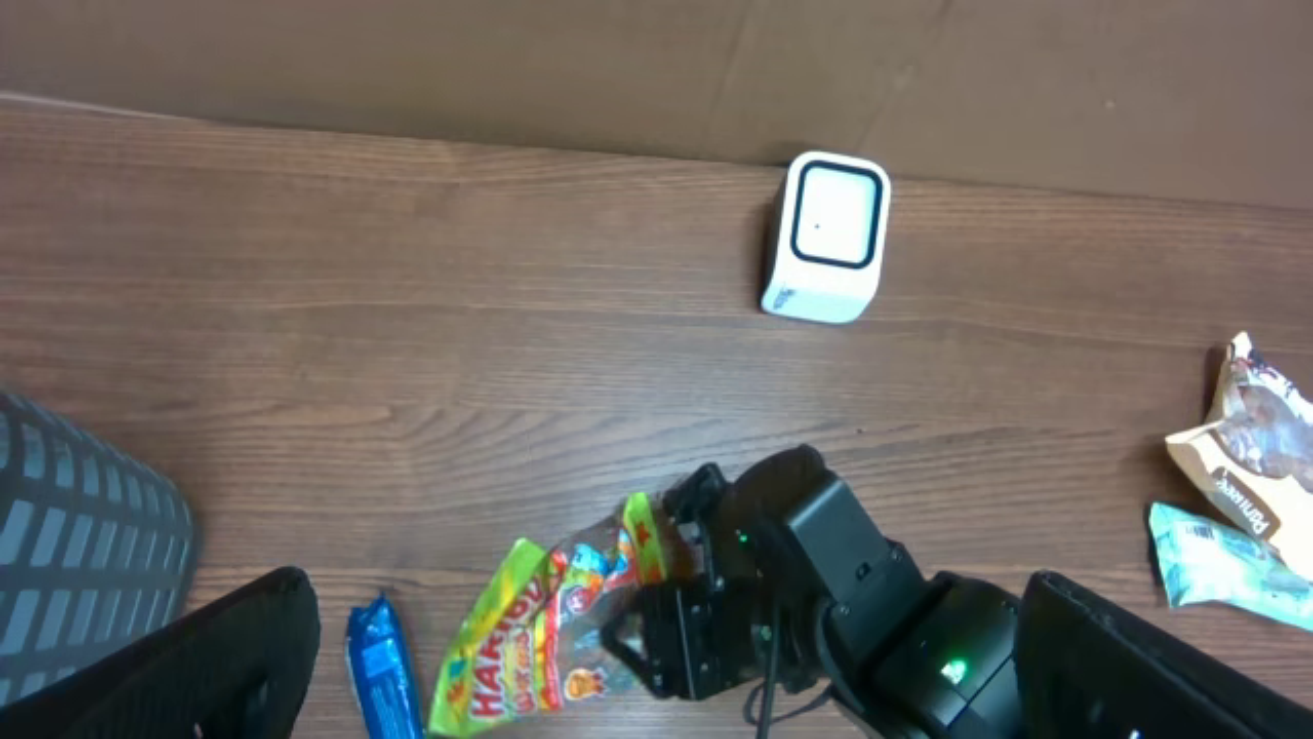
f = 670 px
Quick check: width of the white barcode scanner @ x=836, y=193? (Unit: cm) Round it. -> roughly 9 centimeters
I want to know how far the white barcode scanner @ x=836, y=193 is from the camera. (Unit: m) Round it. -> The white barcode scanner @ x=836, y=193 sits about 0.55 meters away.
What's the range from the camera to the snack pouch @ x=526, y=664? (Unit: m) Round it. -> Close to 0.44 meters.
